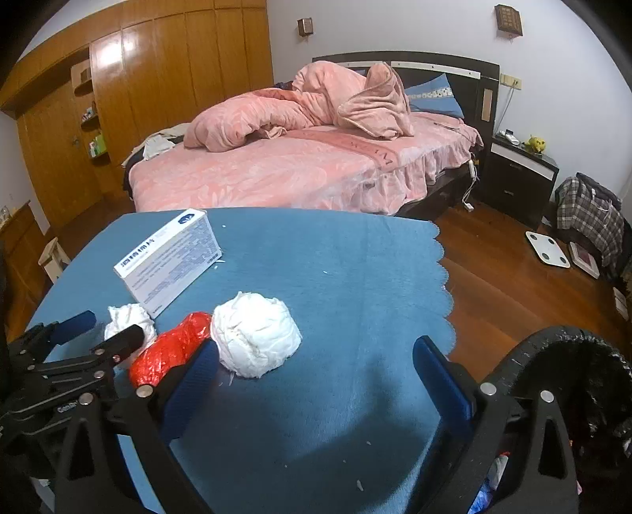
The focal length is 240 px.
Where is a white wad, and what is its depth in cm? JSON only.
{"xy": [257, 336], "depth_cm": 13.6}
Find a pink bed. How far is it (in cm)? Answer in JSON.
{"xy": [296, 157], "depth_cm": 63.6}
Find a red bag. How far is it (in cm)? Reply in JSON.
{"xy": [170, 351], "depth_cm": 12.4}
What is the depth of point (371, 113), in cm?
73.2
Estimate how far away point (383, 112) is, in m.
0.736
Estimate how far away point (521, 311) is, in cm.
70.5
